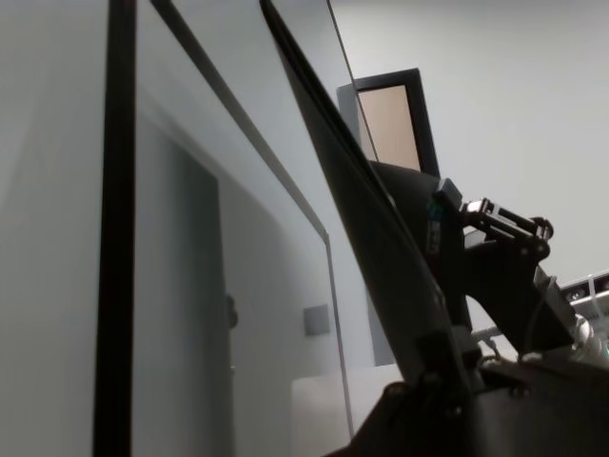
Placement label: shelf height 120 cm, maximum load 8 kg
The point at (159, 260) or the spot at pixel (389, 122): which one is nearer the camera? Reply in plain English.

Comparing how far the point at (159, 260) and the spot at pixel (389, 122) are from the camera, the nearer is the point at (159, 260).

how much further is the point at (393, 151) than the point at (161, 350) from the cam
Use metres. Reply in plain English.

The extra depth of the point at (393, 151) over the point at (161, 350) is 1.636 m.

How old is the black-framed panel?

Can't tell from a photo

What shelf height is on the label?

The label gives a shelf height of 120 cm.

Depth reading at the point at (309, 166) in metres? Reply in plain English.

The distance between the lens and the point at (309, 166) is 0.457 m.

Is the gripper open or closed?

Can't tell from this view

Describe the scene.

A tilted indoor view shows large pale, glossy panels with dark edges on the left. Black mechanical parts with metal fittings fill the lower right, and a black-framed beige panel is seen behind them near a pale wall.

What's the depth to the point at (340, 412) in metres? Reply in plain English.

In this image, the depth of the point at (340, 412) is roughly 0.407 m.

